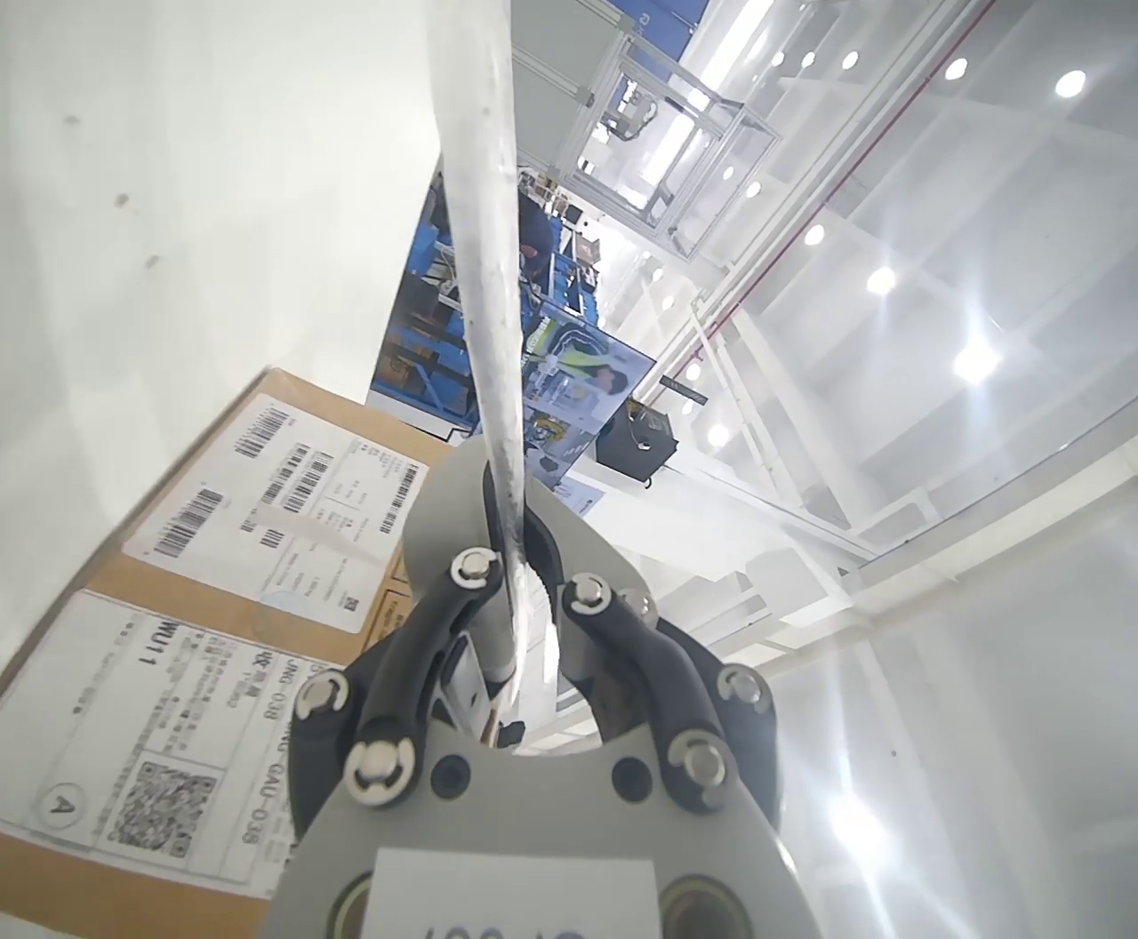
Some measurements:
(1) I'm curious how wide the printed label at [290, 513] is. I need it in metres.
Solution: ~0.094 meters
